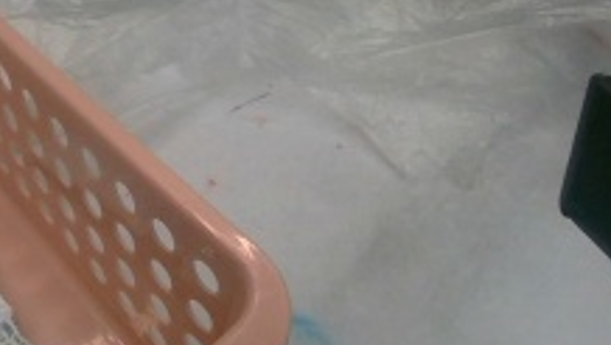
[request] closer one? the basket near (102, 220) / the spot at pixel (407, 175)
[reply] basket near (102, 220)
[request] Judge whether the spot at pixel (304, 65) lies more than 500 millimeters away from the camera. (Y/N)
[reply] N
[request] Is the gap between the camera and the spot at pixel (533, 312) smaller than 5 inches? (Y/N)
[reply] N
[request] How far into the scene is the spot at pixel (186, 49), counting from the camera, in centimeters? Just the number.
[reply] 29.3
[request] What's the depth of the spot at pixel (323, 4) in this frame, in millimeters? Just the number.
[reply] 327
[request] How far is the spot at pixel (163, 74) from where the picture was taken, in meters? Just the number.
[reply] 0.281
